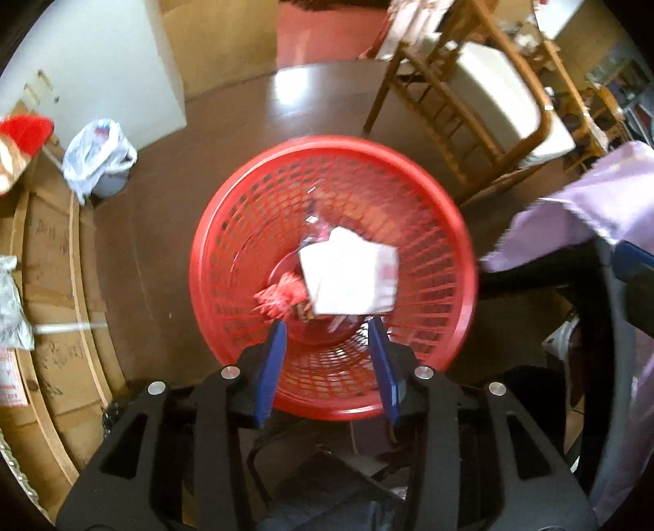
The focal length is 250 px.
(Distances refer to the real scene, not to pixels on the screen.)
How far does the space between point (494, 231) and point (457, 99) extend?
0.61 meters

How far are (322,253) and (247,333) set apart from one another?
4.45 inches

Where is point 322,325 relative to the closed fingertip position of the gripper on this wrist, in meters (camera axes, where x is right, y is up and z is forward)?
(-0.006, -0.043, 0.172)

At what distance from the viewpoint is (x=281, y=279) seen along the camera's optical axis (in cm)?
28.3

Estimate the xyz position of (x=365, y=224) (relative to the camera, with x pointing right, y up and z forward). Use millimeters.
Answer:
(42, 41, 271)

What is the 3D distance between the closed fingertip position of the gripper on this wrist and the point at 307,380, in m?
0.08

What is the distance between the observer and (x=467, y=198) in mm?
607

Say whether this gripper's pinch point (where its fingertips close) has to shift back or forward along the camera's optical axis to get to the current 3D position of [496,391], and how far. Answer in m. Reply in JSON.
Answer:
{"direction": "back", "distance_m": 0.070}

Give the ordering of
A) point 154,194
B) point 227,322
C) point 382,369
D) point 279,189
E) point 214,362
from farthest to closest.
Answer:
1. point 154,194
2. point 214,362
3. point 279,189
4. point 227,322
5. point 382,369

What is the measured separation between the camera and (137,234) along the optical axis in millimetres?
685

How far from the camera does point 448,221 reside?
0.19m

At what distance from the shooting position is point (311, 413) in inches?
5.41

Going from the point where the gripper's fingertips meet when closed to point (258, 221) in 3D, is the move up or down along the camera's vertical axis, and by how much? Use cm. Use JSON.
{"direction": "up", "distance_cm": 7.2}

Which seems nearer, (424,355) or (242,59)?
(424,355)

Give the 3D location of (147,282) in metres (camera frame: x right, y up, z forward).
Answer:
(-0.581, -0.067, 0.660)

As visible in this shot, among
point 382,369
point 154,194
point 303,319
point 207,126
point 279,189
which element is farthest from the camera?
point 207,126

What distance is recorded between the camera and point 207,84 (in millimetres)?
939

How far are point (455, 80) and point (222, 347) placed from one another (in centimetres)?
71.9

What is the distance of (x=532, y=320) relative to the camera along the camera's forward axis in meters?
0.82

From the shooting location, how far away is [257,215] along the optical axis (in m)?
0.22

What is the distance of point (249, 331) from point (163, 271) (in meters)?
0.66

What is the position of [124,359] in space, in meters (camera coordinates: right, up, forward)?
(-0.679, -0.326, 0.588)

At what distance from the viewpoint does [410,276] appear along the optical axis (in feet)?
0.82

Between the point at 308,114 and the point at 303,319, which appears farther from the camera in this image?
the point at 308,114

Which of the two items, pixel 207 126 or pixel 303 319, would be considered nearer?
pixel 303 319

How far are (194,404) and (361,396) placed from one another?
122mm

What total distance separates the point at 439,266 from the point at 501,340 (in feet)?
2.85
